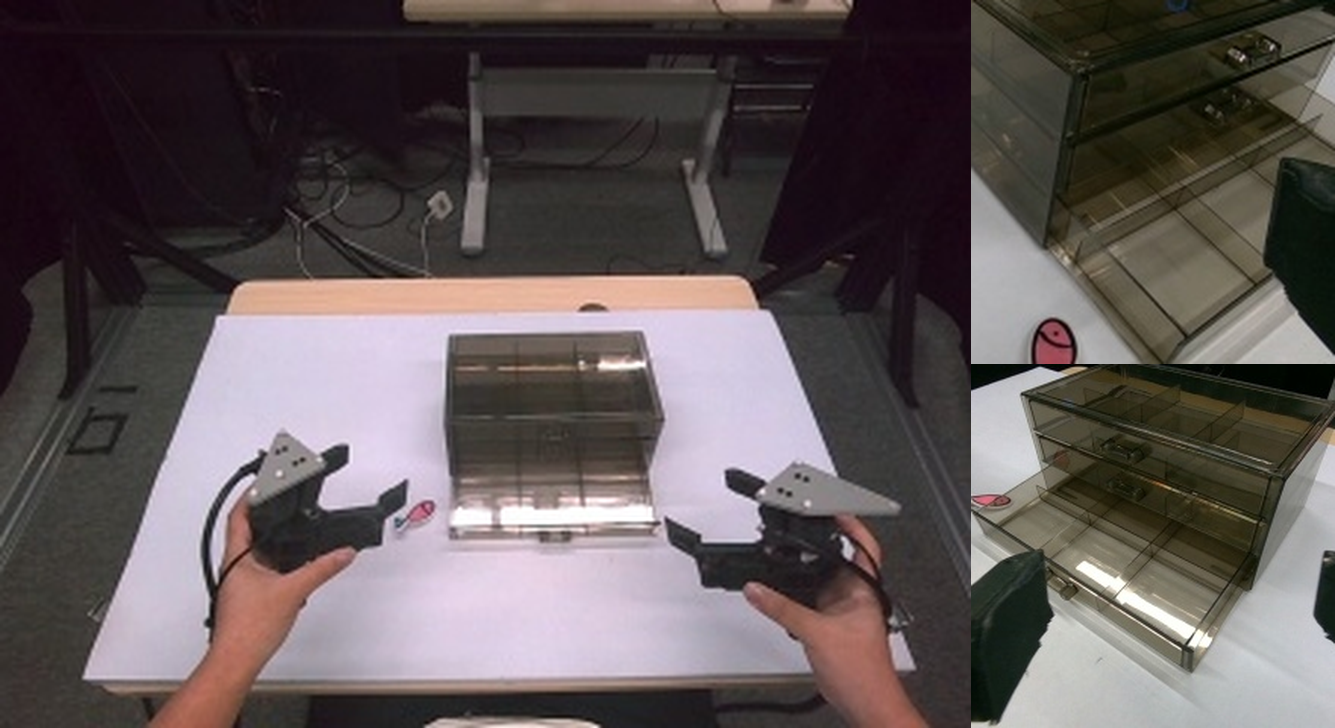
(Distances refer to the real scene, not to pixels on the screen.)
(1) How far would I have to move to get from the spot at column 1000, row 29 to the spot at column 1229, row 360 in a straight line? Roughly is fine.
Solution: approx. 179 mm
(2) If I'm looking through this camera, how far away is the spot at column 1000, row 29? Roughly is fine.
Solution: approx. 212 mm
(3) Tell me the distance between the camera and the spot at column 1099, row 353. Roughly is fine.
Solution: approx. 219 mm
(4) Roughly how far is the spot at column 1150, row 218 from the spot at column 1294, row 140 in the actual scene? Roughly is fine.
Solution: approx. 145 mm
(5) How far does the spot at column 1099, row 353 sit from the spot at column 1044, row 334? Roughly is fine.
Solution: approx. 26 mm
